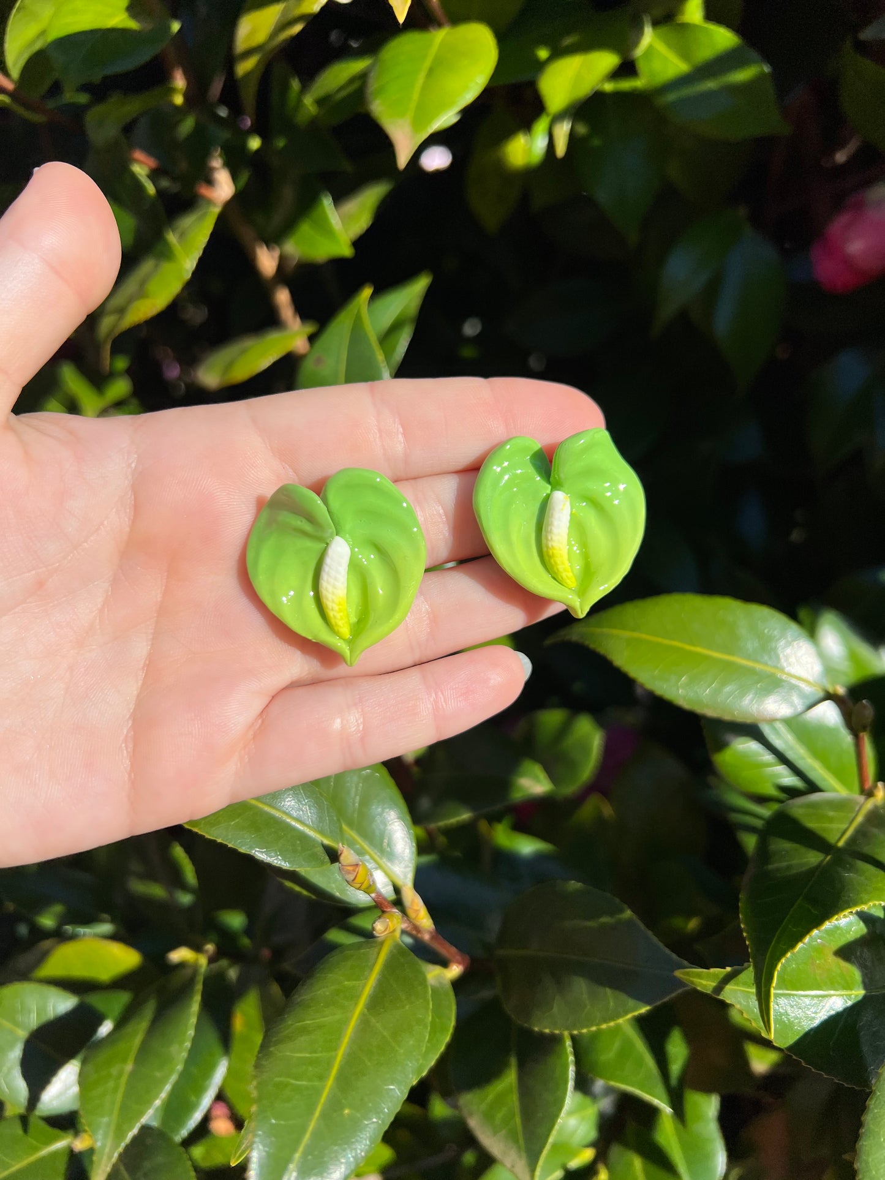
Q: If you stretched a string from the yellow tipped spadix located at (335, 586) straight to the green anthurium stud earring located at (337, 559), how long would it be (inches)?
A: 0.2
Q: Please report the distance between the lens and the green anthurium stud earring located at (337, 559). Use inches.
A: 8.1
Q: Are the camera and the yellow tipped spadix located at (335, 586) separated by more than 10 in? (yes/no)
A: no
Q: What's the straight distance from pixel (35, 526) over to pixel (301, 195) (inches)?
A: 3.2
Q: Let me know whether pixel (301, 195) is farther from the camera than 4 in. (yes/no)
A: yes
Q: How far from the camera would you say pixel (35, 526) is (inches)?
A: 8.0
Q: How long would a straight line from pixel (144, 677) to pixel (805, 31) be (inches)?
A: 7.0
